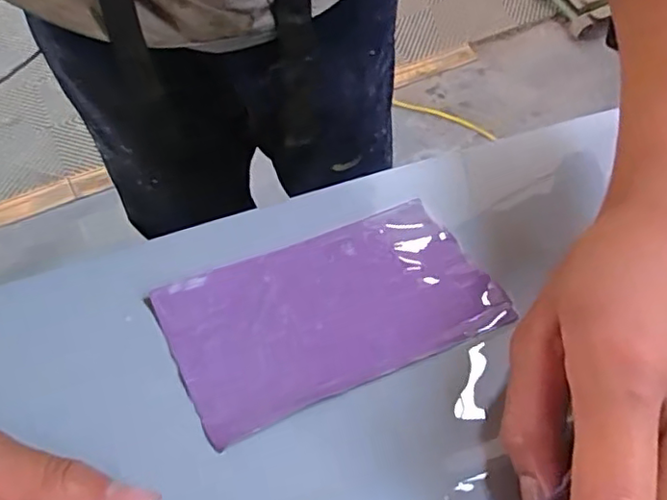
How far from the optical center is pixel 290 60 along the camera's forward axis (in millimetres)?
570

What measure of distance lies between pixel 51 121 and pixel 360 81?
1.169 m

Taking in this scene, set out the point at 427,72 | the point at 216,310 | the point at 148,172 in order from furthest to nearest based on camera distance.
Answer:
the point at 427,72 > the point at 148,172 > the point at 216,310

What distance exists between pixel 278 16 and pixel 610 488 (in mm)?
485

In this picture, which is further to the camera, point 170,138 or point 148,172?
point 148,172

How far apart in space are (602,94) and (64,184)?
1.456m

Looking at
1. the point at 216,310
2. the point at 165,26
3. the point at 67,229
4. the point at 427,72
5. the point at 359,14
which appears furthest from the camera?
the point at 427,72

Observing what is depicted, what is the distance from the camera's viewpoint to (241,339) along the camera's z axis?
0.820 feet

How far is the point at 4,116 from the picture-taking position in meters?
1.529

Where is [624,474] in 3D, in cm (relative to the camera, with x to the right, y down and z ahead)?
(7.3, 5.6, 15.0)

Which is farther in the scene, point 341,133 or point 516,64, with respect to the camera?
point 516,64

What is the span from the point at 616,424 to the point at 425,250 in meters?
0.144

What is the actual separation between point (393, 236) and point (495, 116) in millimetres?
1506

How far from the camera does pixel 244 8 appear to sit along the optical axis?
0.523 meters

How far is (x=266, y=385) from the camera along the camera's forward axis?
0.234 meters

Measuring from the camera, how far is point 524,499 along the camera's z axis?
0.636 feet

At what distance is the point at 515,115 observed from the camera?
1692mm

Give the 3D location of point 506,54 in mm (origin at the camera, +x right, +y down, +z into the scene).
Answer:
(522, -591, 1814)

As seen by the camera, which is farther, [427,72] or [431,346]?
[427,72]

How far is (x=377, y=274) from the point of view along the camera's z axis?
10.94 inches

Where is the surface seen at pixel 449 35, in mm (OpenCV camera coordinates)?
(366, -677, 1893)

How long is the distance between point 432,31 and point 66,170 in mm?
1164

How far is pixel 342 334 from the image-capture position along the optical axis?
25.2 cm
